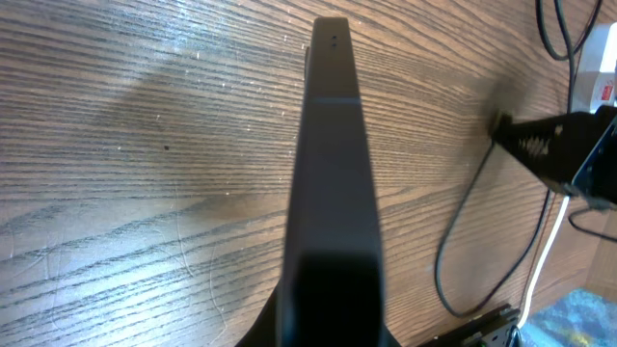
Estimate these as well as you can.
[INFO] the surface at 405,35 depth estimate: 0.24 metres
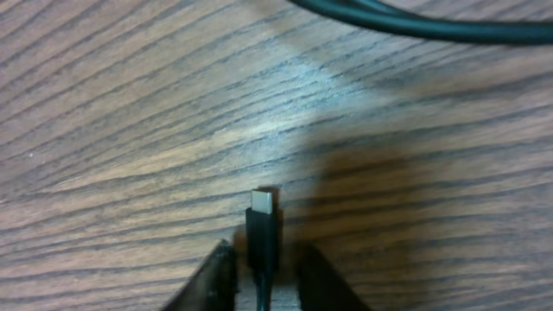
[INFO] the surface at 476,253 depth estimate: 0.09 metres
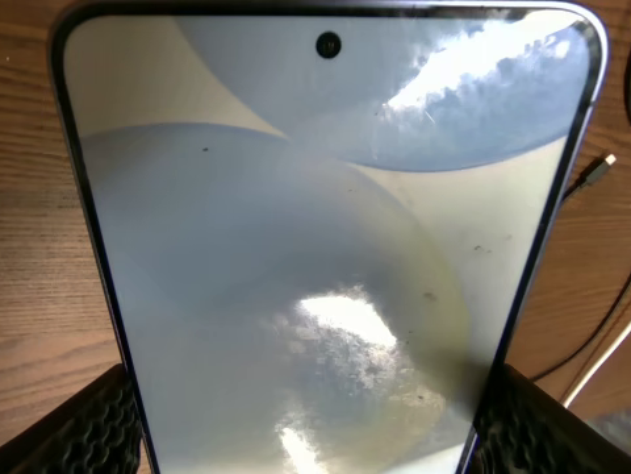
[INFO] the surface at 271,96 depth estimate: 0.06 metres
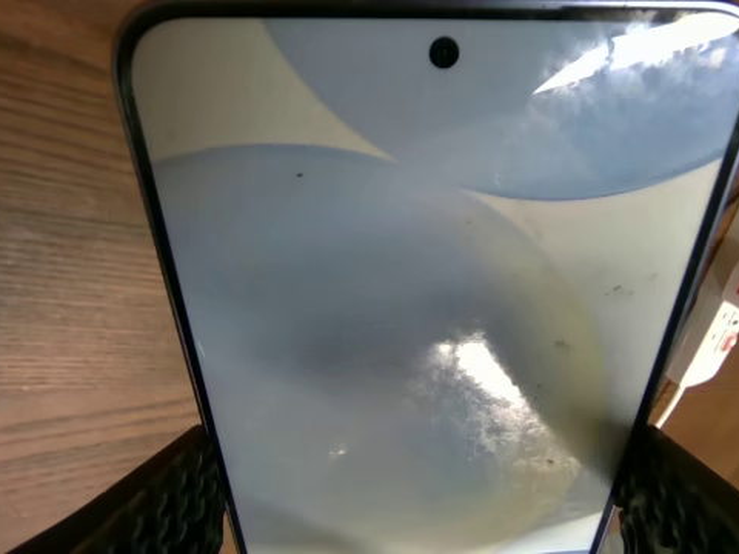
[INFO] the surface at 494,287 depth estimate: 0.07 metres
